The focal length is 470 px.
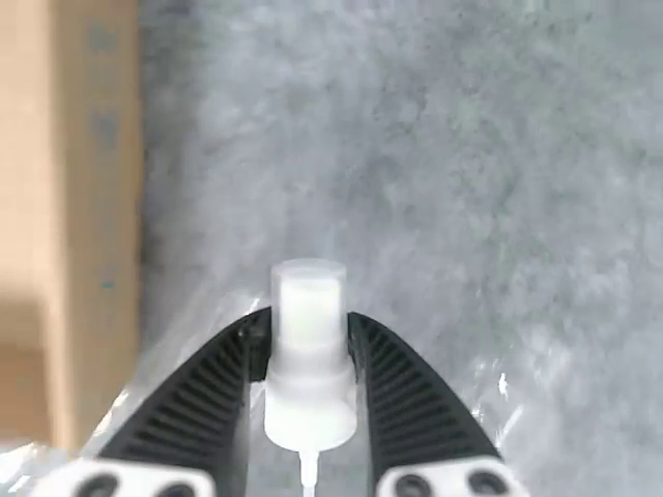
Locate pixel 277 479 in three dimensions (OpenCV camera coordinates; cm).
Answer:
(-2.7, 9.7, 19.7)

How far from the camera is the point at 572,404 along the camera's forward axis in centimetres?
18.7

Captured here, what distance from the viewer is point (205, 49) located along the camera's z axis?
5.64 inches

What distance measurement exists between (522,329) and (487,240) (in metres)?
0.04

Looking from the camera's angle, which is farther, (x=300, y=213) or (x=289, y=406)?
(x=300, y=213)

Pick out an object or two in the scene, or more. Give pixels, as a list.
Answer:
- cardboard box [62,207]

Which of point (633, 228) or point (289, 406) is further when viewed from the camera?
point (633, 228)

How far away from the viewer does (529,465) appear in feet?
0.65

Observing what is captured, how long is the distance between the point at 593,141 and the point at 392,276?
79mm

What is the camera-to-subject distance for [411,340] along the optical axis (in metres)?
0.18

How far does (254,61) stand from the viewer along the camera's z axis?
144 millimetres

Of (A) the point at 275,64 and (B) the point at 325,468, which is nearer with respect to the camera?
(A) the point at 275,64

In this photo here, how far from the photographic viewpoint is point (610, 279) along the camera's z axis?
0.553 feet

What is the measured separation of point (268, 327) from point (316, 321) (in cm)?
1.4

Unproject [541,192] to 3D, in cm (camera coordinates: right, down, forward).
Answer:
(6.8, -1.9, 15.8)

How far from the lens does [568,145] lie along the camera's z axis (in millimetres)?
153

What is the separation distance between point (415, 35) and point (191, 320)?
124mm

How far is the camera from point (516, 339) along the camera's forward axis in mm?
176
